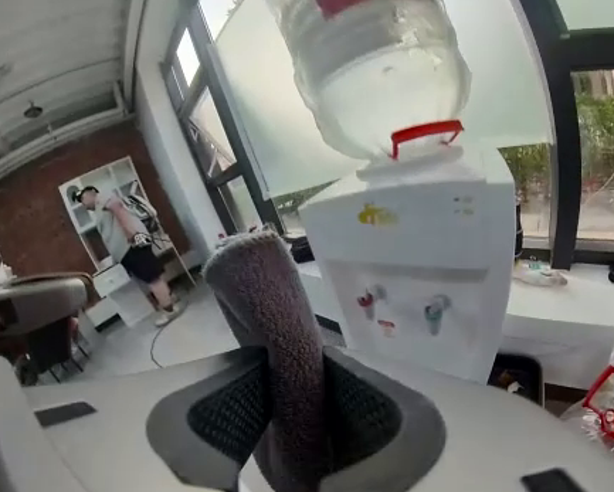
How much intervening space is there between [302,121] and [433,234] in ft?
3.592

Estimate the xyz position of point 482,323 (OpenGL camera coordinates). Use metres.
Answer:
(0.253, -0.111, -0.252)

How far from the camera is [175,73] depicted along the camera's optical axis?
5.598ft

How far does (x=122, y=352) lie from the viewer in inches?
65.55

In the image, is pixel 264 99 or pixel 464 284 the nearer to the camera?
pixel 464 284

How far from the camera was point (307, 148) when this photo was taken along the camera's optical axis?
1169mm

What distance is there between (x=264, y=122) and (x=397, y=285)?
53.58 inches

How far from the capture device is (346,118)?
290 millimetres

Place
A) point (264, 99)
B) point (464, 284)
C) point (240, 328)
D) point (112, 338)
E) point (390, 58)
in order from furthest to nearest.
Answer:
point (112, 338), point (264, 99), point (464, 284), point (390, 58), point (240, 328)

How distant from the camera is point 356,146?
317 millimetres

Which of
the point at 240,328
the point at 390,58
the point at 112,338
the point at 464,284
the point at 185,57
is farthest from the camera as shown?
the point at 112,338

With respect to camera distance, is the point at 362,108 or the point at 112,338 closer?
the point at 362,108

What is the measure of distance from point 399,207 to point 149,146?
3285mm

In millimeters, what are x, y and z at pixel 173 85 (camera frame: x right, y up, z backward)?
(-1427, 1744, -1775)

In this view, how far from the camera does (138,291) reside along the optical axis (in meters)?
2.212

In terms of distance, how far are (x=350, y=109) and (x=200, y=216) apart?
235.3cm

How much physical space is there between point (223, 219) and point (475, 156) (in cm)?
247.0

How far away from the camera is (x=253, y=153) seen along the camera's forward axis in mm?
1525

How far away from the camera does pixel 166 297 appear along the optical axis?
2.011 metres

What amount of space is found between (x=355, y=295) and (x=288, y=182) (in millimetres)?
1185

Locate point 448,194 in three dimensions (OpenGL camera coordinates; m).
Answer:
(0.152, 0.054, -0.205)

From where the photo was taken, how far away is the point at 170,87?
178.8 centimetres

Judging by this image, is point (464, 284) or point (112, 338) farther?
point (112, 338)
